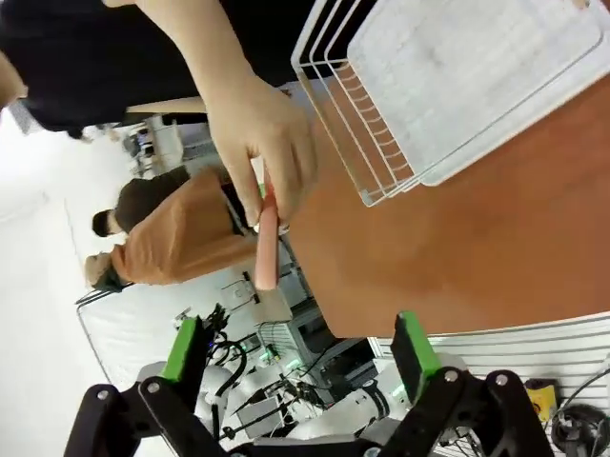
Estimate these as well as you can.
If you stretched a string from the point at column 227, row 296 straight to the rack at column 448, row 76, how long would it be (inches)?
Straight line: 104.1 in.
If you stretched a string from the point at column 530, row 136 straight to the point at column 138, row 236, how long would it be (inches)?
Straight line: 66.8 in.
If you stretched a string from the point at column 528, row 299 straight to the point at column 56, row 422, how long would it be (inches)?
Straight line: 213.7 in.
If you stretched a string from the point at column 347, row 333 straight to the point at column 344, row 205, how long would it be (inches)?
Straight line: 17.7 in.
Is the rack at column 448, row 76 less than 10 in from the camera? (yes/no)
no
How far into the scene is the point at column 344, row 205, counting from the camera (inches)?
Somewhere near 33.9 in.
